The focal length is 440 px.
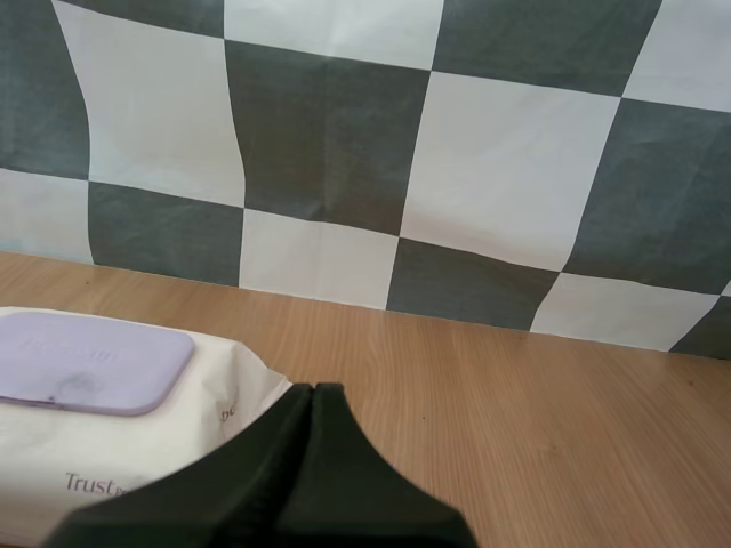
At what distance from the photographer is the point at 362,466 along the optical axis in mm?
71

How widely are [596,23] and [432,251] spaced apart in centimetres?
22.2

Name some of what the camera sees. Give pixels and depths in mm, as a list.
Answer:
- pack [127, 438]: 198 mm

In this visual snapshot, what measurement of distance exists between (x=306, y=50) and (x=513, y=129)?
17.5 centimetres

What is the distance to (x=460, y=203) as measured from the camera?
0.397m

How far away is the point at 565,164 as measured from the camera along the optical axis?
0.373 meters

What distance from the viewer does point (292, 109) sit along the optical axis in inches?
14.21

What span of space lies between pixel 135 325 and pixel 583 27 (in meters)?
0.371

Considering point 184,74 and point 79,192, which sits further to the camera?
point 79,192

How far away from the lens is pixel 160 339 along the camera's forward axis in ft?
0.842

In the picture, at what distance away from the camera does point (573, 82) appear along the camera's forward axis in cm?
34.1

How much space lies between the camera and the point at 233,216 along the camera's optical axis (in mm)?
438

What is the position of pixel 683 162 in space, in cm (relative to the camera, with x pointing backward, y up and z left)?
(-36.5, 9.7, -26.3)

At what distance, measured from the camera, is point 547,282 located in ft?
1.417

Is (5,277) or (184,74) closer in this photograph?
(184,74)

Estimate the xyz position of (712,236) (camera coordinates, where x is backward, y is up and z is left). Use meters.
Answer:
(-0.391, 0.037, -0.307)

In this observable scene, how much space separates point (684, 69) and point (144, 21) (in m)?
0.420

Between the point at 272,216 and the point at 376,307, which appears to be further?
the point at 376,307
